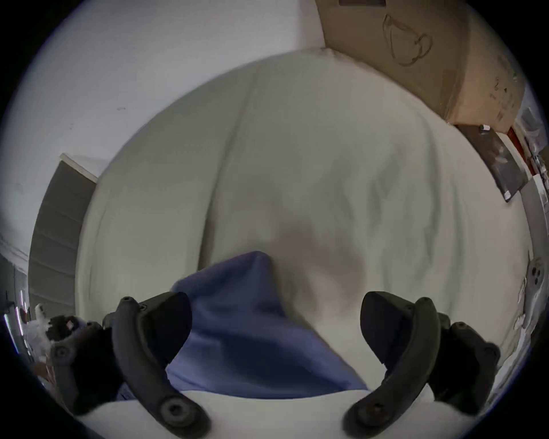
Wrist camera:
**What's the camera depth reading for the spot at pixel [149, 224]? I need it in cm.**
20.1

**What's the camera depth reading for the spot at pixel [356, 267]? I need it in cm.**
11.3

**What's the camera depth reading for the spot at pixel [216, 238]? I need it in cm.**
15.6

